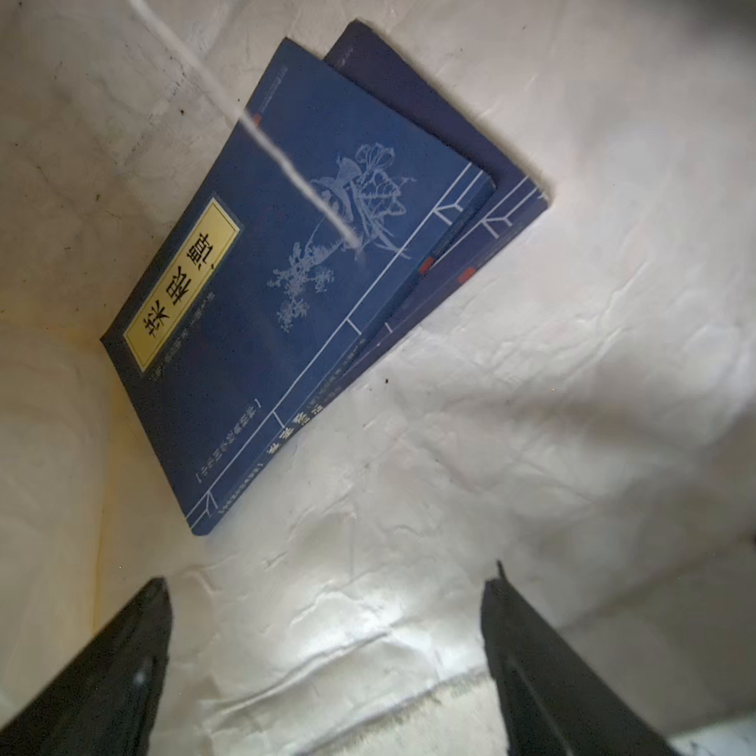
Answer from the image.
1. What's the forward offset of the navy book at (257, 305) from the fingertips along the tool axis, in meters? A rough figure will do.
0.12 m
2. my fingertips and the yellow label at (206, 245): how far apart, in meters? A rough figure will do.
0.17 m
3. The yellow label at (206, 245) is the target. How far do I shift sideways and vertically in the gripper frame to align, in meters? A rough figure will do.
0.06 m to the left / 0.04 m up
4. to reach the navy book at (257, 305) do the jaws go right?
no
